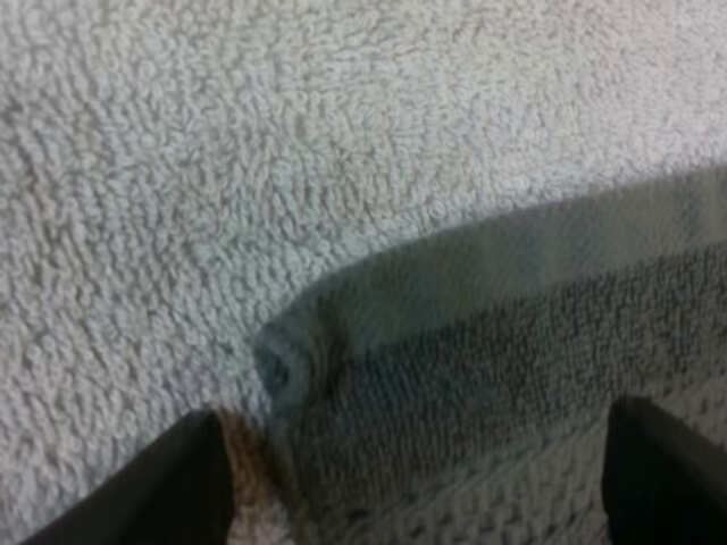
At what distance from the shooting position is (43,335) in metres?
0.10

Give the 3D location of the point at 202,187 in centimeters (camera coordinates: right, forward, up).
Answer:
(-2.8, 11.1, 1.6)

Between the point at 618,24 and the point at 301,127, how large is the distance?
7.5 cm

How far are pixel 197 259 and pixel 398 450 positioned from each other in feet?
0.15

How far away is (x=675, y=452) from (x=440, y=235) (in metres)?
0.06

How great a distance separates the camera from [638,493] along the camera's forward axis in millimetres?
89

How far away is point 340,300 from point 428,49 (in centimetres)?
5.1

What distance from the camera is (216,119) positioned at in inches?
4.36

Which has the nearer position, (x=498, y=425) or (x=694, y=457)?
(x=694, y=457)

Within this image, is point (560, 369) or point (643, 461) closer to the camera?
point (643, 461)

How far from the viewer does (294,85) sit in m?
0.12

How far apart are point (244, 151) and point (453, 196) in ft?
0.14

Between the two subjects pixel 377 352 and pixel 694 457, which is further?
pixel 377 352

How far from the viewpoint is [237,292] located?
11.4 centimetres

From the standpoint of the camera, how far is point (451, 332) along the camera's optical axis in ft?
0.38

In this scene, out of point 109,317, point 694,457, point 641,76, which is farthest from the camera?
point 641,76

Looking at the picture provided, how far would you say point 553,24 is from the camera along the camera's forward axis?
0.456 feet

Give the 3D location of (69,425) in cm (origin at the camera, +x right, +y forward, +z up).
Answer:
(-4.7, 10.5, -2.1)

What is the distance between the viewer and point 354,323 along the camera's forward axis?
10.8cm

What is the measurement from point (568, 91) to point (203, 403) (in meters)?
0.09

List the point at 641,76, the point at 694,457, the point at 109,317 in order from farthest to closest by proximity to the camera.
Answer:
the point at 641,76 → the point at 109,317 → the point at 694,457

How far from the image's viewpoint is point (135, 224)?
10.7cm

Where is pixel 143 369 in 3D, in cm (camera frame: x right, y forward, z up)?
(-3.7, 10.9, -1.3)
